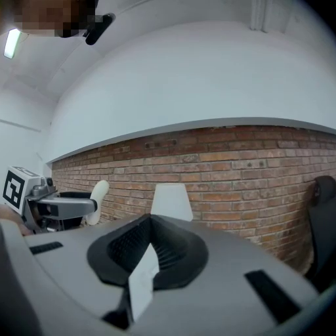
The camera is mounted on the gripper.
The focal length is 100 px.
[INFO] est. distance pixel x=102, y=117 to the soap at x=99, y=194: 77.7 centimetres
[INFO] pixel x=246, y=150 depth value: 50.4 centimetres
[INFO] farther object (pixel x=102, y=117 | the soap at x=99, y=194): pixel x=102, y=117
[INFO] true distance pixel x=204, y=103 to pixel x=246, y=150: 35.0 centimetres
[INFO] deeper object, pixel x=178, y=163 vs pixel x=182, y=199: pixel x=178, y=163
